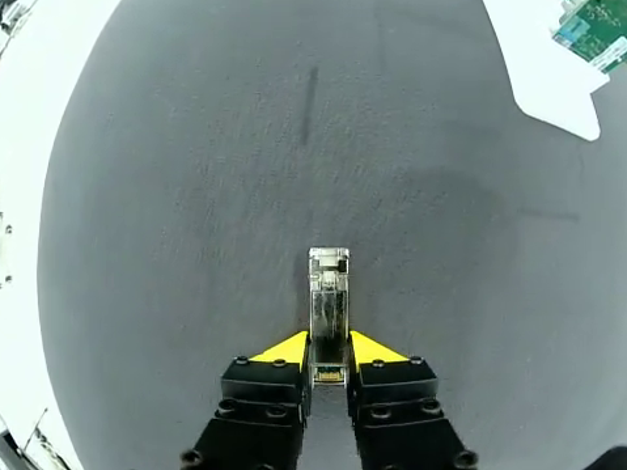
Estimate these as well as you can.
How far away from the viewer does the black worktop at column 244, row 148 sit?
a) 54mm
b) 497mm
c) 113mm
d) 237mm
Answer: c
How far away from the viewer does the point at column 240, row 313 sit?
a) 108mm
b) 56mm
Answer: a
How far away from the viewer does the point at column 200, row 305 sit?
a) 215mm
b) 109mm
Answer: b
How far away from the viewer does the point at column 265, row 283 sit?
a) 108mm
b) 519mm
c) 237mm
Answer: a
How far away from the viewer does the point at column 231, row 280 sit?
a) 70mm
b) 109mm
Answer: b
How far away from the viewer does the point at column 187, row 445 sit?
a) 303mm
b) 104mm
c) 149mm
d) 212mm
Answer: b
